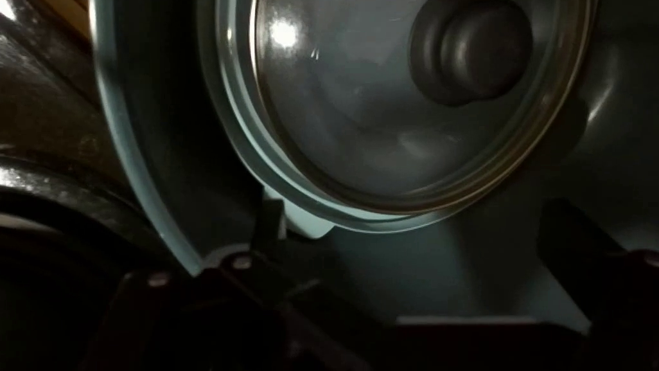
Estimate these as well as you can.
Prompt: The lid at pixel (356, 81) — depth, in cm?
Response: It's about 22.9cm away.

Prompt: Range to point (373, 83), in cm?
Response: The depth is 23.0cm.

Prompt: does point (552, 143) exceed 18cm in distance from the camera
Response: Yes.

Prompt: How far is it from point (552, 143) over to the lid at pixel (356, 81), in cm?
Response: Best guess: 13.0cm.

